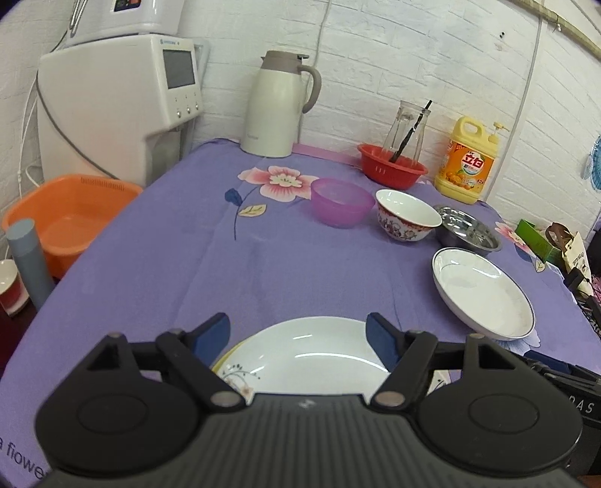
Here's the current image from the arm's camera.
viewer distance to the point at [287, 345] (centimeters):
20
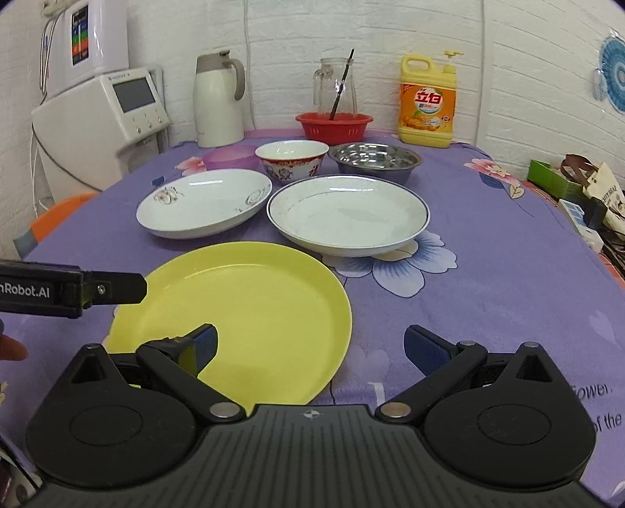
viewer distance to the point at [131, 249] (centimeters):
30
